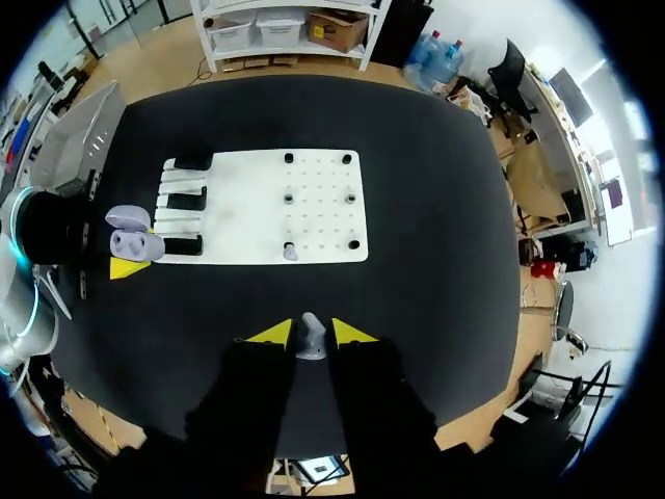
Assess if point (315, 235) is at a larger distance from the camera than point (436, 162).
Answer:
No.
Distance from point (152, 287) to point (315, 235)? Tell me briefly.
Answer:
24.4 cm
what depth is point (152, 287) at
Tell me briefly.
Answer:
Close to 24.0 cm.
